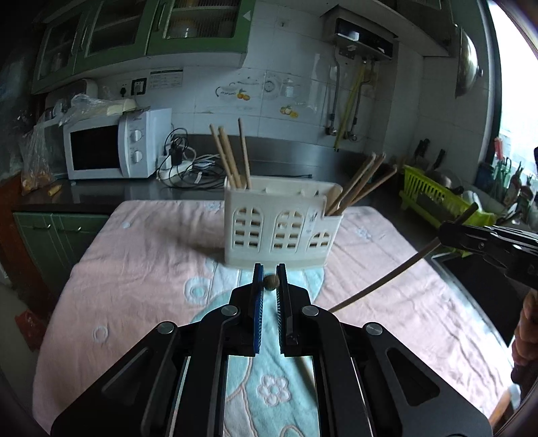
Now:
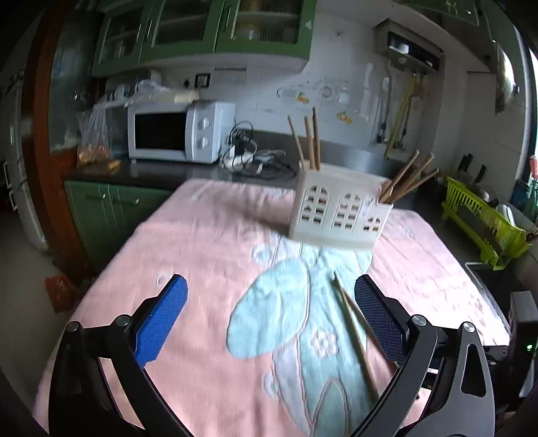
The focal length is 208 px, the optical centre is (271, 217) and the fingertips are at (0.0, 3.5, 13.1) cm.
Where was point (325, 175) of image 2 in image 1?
[256, 194]
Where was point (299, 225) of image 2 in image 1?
[234, 250]
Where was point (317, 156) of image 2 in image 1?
[246, 172]
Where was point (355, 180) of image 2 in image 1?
[293, 194]
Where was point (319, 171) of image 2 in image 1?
[248, 190]
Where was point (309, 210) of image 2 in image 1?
[241, 234]
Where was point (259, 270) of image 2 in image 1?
[193, 311]
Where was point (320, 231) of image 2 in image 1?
[258, 254]
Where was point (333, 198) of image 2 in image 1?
[268, 219]
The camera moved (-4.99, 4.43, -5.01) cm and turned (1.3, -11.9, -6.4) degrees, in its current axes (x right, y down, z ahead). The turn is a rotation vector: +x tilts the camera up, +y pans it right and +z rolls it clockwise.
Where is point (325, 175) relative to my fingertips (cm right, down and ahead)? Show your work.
In image 1: (256, 194)
Lens distortion: too large to triangulate
Depth ~ 32.9 cm
Right of the camera ~ 9.0 cm
Down from the camera ~ -6.8 cm
Offset = (right, down, depth) - fingertips = (9.0, -6.8, 32.9) - (0.0, 3.5, 13.1) = (9.0, -10.3, 19.8) cm
Would closing now pinch that exact spot? no
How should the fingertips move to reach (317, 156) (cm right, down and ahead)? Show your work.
In image 1: (246, 172)
Lens distortion: too large to triangulate
Depth ~ 33.4 cm
Right of the camera ~ 7.8 cm
Down from the camera ~ -10.2 cm
Offset = (right, down, depth) - fingertips = (7.8, -10.2, 33.4) - (0.0, 3.5, 13.1) = (7.8, -13.7, 20.3) cm
Would closing now pinch that exact spot? no
